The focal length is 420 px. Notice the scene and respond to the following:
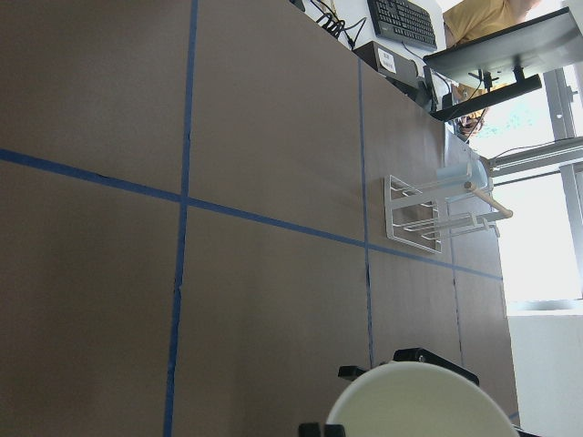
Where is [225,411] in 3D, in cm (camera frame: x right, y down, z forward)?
(-7.7, 22.1, 49.2)

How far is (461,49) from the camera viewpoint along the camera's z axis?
101.8 cm

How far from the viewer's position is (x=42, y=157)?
1.281 ft

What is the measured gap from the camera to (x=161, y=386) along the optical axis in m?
0.44

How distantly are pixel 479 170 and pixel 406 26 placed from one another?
711mm

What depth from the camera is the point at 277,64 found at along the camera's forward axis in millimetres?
675

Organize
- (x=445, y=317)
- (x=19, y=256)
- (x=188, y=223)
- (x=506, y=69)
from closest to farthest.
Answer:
(x=19, y=256) < (x=188, y=223) < (x=445, y=317) < (x=506, y=69)

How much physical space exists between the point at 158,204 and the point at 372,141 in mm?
522

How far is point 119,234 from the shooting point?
434mm

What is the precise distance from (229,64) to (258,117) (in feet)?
0.27

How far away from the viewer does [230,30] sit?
607 millimetres

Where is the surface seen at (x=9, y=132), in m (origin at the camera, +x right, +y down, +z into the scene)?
(-0.250, -0.078, 0.373)

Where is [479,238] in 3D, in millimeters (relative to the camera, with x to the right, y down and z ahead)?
(557, 51, 1258)

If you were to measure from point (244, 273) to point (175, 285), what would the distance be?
0.10 m

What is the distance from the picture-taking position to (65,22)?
1.402 ft

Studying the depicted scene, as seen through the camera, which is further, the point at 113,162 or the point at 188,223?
the point at 188,223

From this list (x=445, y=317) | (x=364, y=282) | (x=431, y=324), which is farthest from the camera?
(x=445, y=317)

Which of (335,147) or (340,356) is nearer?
(340,356)

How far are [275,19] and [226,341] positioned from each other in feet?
1.68

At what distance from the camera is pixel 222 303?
51.5 centimetres

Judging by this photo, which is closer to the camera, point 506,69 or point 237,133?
point 237,133

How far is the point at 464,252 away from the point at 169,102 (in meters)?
0.91

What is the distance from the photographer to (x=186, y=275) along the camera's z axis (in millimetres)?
483
